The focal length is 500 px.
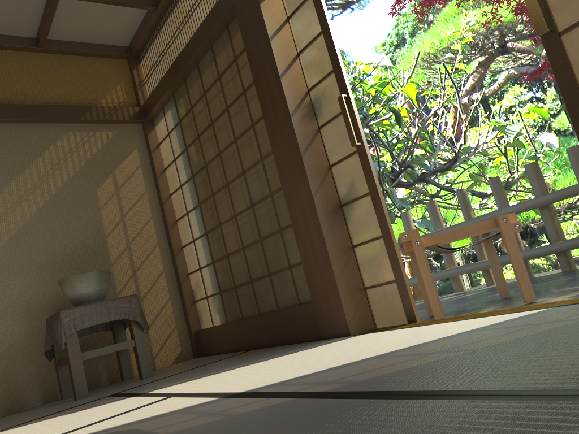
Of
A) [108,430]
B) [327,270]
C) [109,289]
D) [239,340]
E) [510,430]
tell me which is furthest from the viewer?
[109,289]

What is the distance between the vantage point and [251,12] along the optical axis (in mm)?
3138

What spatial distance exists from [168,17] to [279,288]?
2535mm

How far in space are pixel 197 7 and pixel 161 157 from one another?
1430mm

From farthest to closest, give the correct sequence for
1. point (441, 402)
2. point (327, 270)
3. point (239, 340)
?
point (239, 340), point (327, 270), point (441, 402)

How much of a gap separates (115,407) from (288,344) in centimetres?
127

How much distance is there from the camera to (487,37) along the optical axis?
319 inches

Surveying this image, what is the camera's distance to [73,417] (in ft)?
7.62

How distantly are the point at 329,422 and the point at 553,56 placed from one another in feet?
5.42

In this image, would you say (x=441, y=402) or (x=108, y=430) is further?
(x=108, y=430)

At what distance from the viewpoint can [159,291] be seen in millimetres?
4386

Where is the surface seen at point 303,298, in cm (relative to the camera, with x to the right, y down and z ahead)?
(9, 52, 319)

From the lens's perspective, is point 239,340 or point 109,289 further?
point 109,289

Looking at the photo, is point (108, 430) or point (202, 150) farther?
point (202, 150)

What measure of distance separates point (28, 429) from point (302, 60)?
8.11 ft

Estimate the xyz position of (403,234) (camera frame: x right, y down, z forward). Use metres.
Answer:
(0.71, 0.11, 3.11)

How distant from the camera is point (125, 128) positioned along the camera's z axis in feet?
15.2

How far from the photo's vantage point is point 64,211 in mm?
4125

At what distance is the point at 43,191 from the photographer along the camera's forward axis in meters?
4.08

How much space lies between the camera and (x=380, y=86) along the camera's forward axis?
894cm

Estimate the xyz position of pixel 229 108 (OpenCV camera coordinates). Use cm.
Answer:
(-43, -79, 364)

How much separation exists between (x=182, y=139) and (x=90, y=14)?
1294 mm

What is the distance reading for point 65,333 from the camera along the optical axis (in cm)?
327
